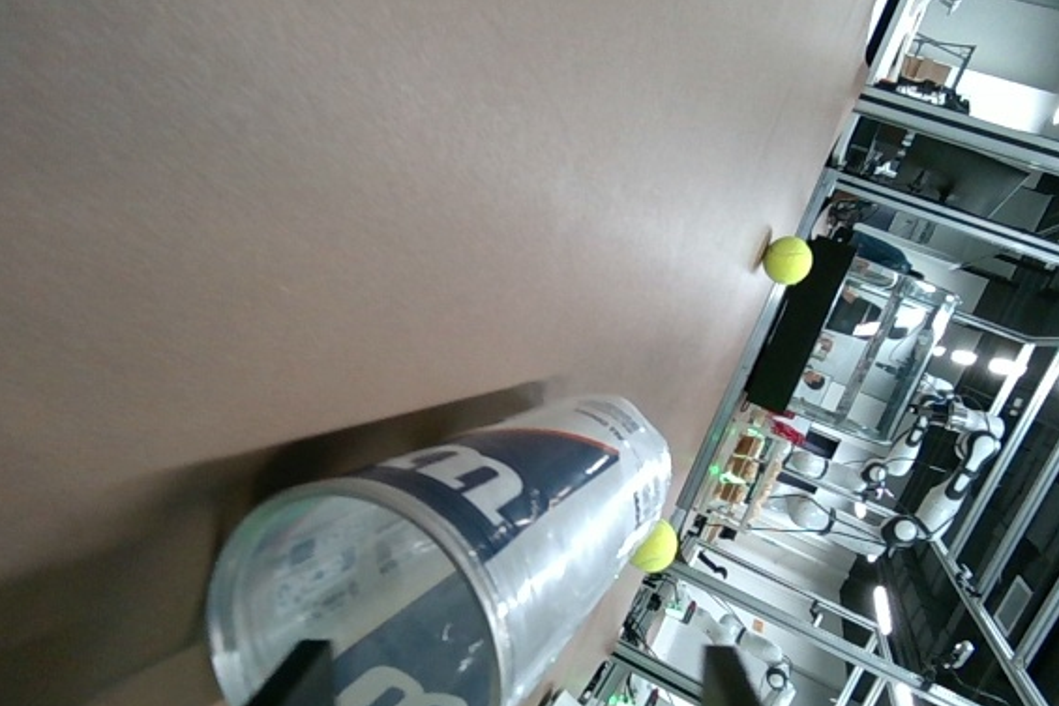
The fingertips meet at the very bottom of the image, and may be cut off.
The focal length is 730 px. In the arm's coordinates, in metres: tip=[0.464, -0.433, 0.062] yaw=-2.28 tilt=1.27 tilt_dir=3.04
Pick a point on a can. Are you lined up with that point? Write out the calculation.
Can: pixel (394, 581)
Going straight down, the gripper lands at: (303, 574)
Offset right in the image ≈ 0.012 m
Offset up in the image ≈ -0.016 m
Image right, in the arm's axes = (cos(yaw), sin(yaw)) = (cos(-2.28), sin(-2.28)) = (-0.651, -0.759)
Image up, in the arm's axes = (-sin(yaw), cos(yaw)) = (0.759, -0.651)
Move = offset right * image right + offset up * image up = 0.012 * (-0.651, -0.759) + (-0.016) * (0.759, -0.651) = (-0.020, 0.001) m
Target = tip + move = (0.464, -0.433) + (-0.020, 0.001) = (0.444, -0.432) m
Length of the move = sqrt((-0.020)^2 + 0.001^2) = 0.02002 m
Lined up (within 0.02 m)? 0.02002 >= 0.02, so no
